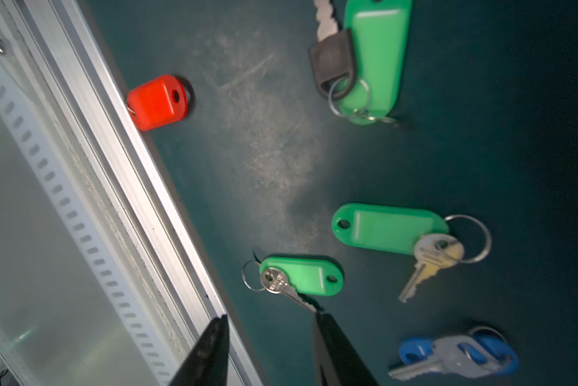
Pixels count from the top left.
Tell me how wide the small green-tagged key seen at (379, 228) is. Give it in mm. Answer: 21 mm
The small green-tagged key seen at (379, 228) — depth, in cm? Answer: 11.2 cm
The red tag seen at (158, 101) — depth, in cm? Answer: 13.0 cm
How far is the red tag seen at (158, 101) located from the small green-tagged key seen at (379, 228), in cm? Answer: 13.0 cm
